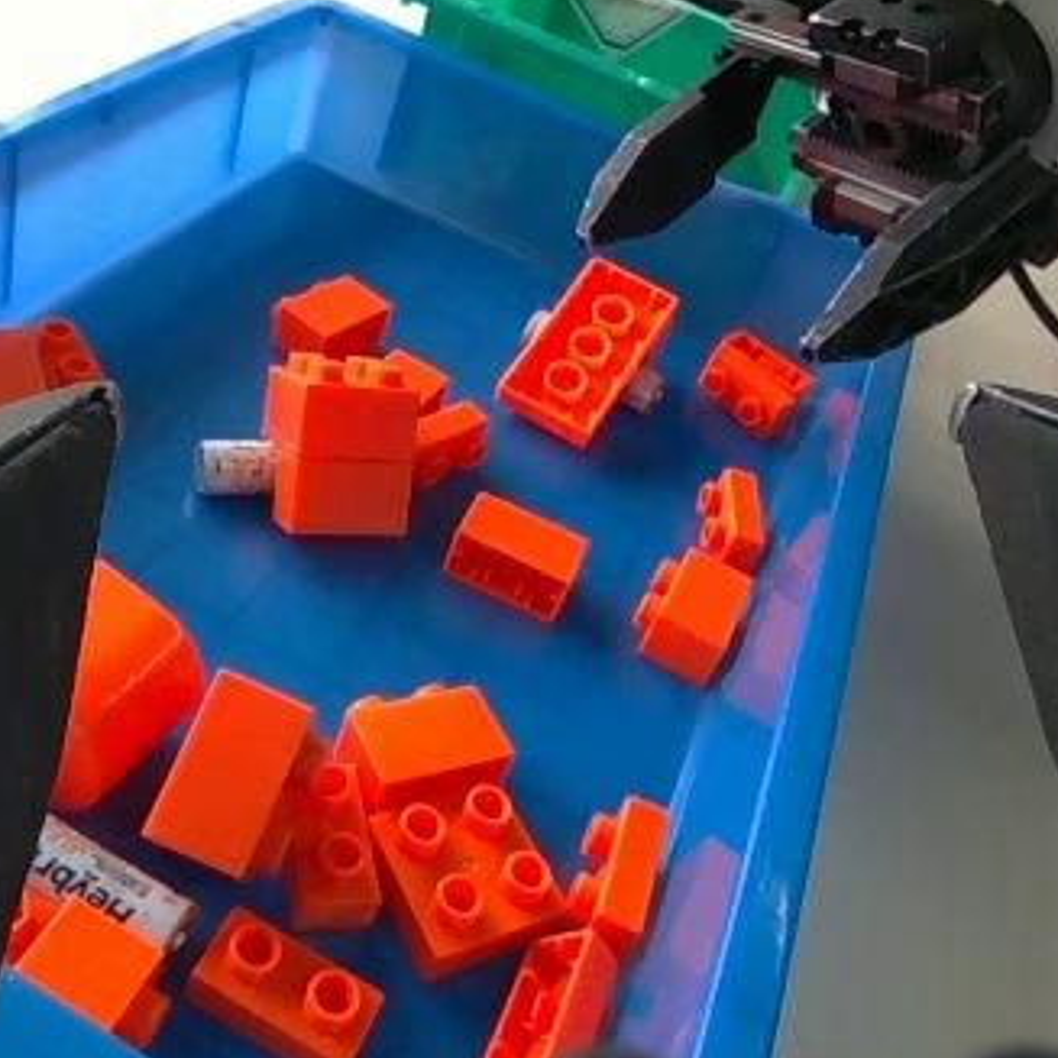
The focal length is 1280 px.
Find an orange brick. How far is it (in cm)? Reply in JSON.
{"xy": [276, 991], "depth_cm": 20.4}
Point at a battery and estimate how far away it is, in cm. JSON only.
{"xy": [72, 865], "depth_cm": 20.7}
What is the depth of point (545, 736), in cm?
27.1
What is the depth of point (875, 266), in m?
0.289
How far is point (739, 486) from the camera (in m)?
0.337
